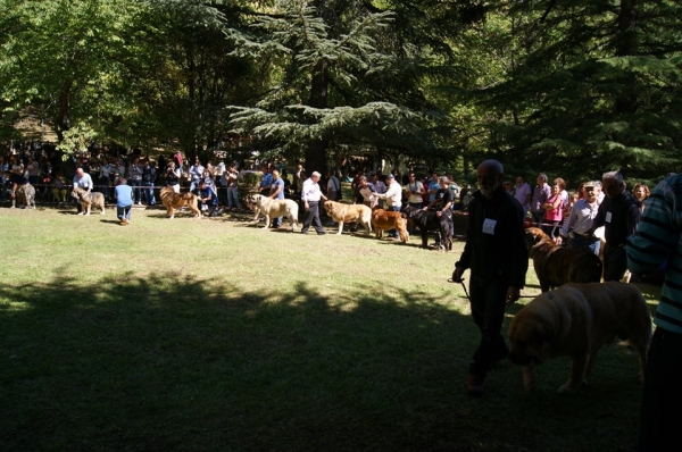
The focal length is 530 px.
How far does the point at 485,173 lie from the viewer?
4664mm

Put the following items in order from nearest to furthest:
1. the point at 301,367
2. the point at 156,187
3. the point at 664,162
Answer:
the point at 301,367 < the point at 664,162 < the point at 156,187

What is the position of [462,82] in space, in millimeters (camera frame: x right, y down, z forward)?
(4507, -5353, 19844)

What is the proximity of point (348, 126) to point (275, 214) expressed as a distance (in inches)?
162

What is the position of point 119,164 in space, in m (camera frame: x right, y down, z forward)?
(-9.39, -2.63, 22.64)

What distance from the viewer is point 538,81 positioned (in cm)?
1509

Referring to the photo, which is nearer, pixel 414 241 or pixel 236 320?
pixel 236 320

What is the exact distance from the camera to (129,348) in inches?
231

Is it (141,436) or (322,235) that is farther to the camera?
(322,235)

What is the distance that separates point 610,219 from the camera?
247 inches

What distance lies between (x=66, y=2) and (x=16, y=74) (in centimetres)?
315

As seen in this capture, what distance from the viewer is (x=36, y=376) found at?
16.6ft

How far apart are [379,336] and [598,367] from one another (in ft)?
7.80

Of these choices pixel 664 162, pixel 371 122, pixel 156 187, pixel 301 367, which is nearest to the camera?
pixel 301 367

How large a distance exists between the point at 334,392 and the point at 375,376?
0.54m

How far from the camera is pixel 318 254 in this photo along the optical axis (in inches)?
476

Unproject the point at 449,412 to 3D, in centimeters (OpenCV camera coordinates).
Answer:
(89, 154, 438)

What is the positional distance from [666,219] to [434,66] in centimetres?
1778

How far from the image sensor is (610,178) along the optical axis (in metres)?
6.15

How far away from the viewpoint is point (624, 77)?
14023 mm

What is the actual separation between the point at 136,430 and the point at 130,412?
0.34 metres

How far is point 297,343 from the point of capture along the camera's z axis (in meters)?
6.15
